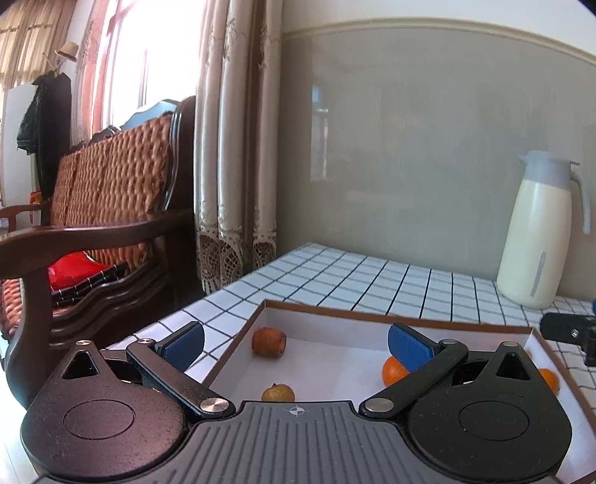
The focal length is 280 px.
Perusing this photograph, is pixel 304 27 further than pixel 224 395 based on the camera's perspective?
Yes

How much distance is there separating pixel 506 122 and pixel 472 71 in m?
0.126

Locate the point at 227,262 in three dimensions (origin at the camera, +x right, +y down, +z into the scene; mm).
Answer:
(-162, 47, 630)

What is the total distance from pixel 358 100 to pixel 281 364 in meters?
0.547

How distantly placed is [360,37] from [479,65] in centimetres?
27.4

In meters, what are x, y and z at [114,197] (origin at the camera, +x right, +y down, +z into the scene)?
(-0.623, -0.159, 0.804)

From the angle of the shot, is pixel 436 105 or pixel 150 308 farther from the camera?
pixel 150 308

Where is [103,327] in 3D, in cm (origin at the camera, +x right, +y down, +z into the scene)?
(-44.2, 18.7, 50.6)

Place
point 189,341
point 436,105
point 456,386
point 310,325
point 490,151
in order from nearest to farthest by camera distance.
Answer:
point 456,386
point 189,341
point 310,325
point 490,151
point 436,105

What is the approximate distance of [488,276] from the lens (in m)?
0.486

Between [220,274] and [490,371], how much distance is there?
628mm

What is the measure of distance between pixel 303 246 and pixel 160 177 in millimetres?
426

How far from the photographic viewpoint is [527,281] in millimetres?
352

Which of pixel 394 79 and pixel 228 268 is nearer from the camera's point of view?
pixel 394 79

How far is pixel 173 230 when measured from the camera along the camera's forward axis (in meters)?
0.661

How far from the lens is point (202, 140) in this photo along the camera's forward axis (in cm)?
58.5

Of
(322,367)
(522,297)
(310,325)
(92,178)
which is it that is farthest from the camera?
(92,178)

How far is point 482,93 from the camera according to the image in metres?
0.419

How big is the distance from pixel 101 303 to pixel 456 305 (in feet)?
2.407

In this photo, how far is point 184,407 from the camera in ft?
0.192

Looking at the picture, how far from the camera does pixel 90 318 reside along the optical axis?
498 millimetres

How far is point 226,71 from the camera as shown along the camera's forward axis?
52.5 cm

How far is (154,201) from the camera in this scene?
26.65 inches
